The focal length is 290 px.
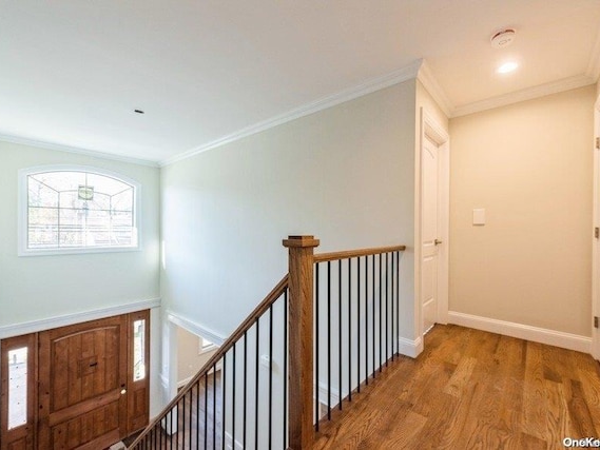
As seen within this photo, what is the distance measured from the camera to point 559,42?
1.88 metres

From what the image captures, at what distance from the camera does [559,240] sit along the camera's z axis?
2409 mm

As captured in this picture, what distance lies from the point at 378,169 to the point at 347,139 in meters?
0.45

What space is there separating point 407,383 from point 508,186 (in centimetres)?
203

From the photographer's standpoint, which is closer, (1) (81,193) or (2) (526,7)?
(2) (526,7)

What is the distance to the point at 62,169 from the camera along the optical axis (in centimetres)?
452

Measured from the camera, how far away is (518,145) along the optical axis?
102 inches

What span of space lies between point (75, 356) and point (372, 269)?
5142mm

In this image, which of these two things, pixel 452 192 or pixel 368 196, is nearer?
pixel 368 196

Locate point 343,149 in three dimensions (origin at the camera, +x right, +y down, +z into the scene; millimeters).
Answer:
(416, -724, 2712)

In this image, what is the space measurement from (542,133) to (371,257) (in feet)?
6.14

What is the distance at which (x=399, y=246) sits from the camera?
226 centimetres

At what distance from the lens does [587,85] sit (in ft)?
7.50

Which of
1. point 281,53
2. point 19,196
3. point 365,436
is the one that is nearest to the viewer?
point 365,436

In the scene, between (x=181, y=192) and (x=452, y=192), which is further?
(x=181, y=192)

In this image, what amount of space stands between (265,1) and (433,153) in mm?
2059

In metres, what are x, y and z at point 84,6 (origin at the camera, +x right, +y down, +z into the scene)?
(-1.28, -1.30, 1.72)

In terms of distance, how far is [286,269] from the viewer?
3.22 meters

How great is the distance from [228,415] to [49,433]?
2.86m

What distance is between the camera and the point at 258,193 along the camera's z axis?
3572mm

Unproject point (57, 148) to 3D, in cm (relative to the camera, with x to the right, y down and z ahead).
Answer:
(-371, -118, 444)

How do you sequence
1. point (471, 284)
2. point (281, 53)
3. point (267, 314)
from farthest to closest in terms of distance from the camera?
point (267, 314)
point (471, 284)
point (281, 53)

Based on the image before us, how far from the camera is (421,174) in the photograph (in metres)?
2.30
